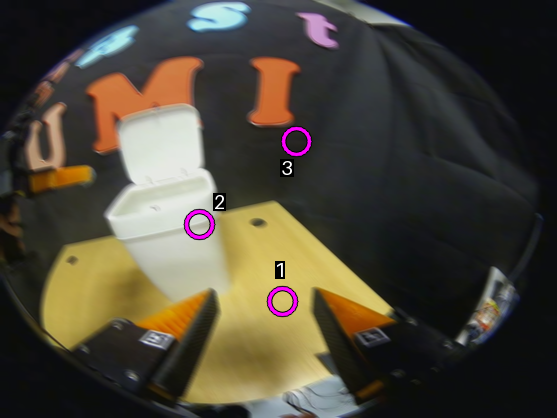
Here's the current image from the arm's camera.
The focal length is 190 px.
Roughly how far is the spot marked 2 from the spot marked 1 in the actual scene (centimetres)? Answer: 28.1
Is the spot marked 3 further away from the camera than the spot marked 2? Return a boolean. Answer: True
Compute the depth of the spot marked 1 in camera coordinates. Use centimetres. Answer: 38.9
